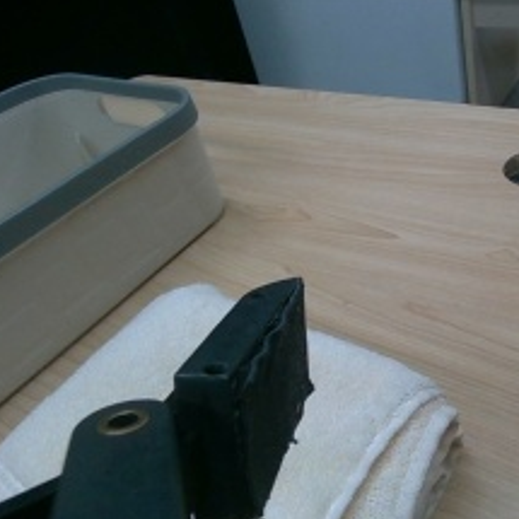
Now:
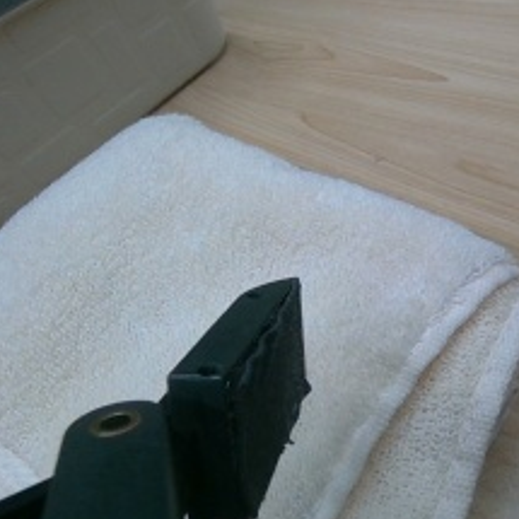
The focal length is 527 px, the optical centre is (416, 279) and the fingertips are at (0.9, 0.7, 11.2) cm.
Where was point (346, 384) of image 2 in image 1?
[324, 474]
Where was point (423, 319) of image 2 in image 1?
[373, 429]
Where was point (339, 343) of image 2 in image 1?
[319, 447]
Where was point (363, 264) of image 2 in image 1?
[334, 392]
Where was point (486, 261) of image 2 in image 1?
[414, 388]
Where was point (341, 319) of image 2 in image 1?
[320, 431]
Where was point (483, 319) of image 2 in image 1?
[412, 426]
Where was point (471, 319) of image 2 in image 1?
[404, 427]
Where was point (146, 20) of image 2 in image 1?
[166, 200]
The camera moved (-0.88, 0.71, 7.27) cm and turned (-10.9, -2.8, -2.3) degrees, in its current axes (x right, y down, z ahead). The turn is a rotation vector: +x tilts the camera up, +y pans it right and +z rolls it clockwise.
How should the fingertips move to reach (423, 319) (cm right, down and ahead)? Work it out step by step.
Same point in image 1: (373, 429)
Lens distortion: small
With the camera's turn undone = (373, 429) rotated by (10.9, 2.8, 2.3) degrees = (396, 323)
Shift in x = 396 - 423 = -27 px
Pixels from centre = 396 - 416 = -20 px
Depth = (focal length * move right - pixels from centre * move ahead) / shift = (527 * (-0.88) - (-20) * 7.27) / (-27) = (-463.76 - (-145.4)) / (-27) = -318.36 / (-27) = 11.8 cm
Right of the camera = (x - centre x) * depth / focal length = (423 - 416) * 11.8 / 527 = 0.2 cm
Down from the camera = (y - centre y) * depth / focal length = (319 - 279) * 11.8 / 527 = 0.9 cm
From the fingertips = (right, down, depth) - fingertips = (0.2, 0.9, 11.8) - (0.9, 0.7, 11.2) = (-0.7, 0.2, 0.6) cm
Between the fingers? yes
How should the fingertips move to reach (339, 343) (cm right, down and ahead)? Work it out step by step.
Same point in image 1: (319, 447)
Lens distortion: small
With the camera's turn undone = (319, 447) rotated by (10.9, 2.8, 2.3) degrees = (344, 338)
Shift in x = 344 - 339 = 5 px, too small to triangulate
Estimated depth: about 12.2 cm
Right of the camera = (x - centre x) * depth / focal length = (339 - 416) * 12.2 / 527 = -1.8 cm
Down from the camera = (y - centre y) * depth / focal length = (343 - 279) * 12.2 / 527 = 1.5 cm
From the fingertips = (right, down, depth) - fingertips = (-1.8, 1.5, 12.2) - (0.9, 0.7, 11.2) = (-2.7, 0.8, 1.0) cm
Between the fingers? maybe
